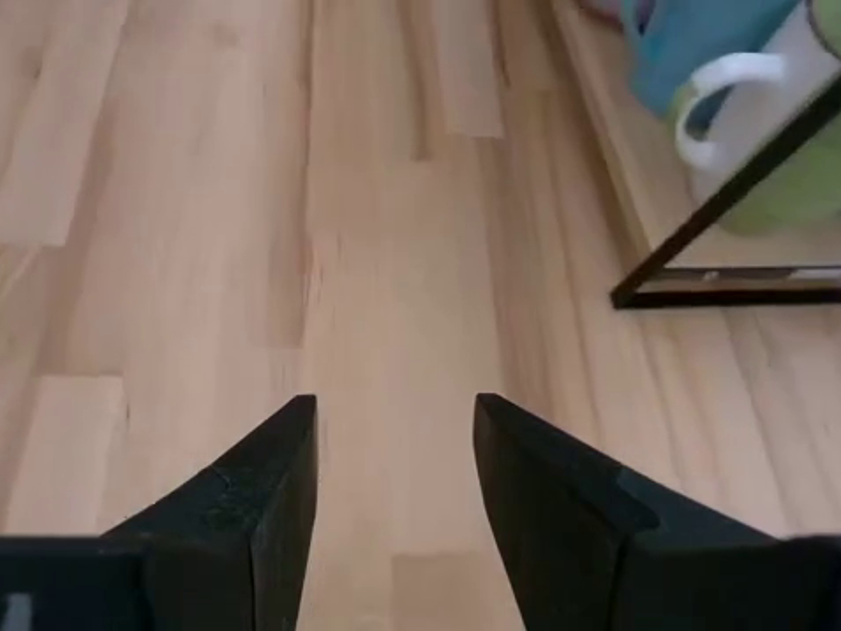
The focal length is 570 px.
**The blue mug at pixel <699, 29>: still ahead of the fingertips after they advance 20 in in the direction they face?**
no

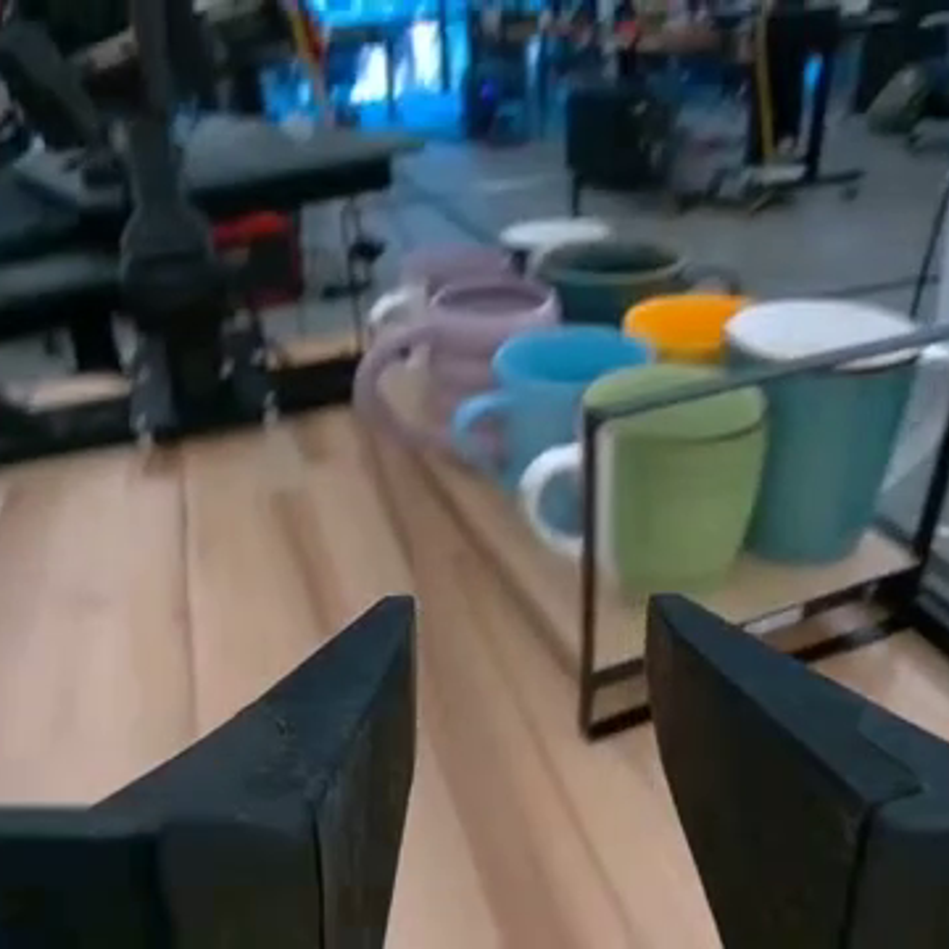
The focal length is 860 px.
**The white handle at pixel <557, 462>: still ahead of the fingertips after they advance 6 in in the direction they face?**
yes

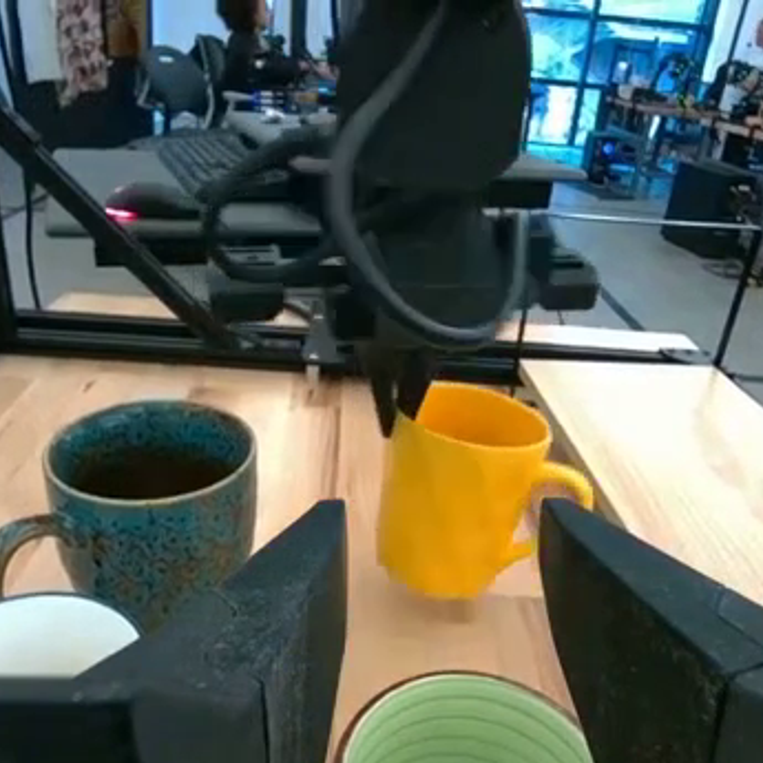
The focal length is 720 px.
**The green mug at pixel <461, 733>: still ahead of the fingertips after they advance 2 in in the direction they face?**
yes

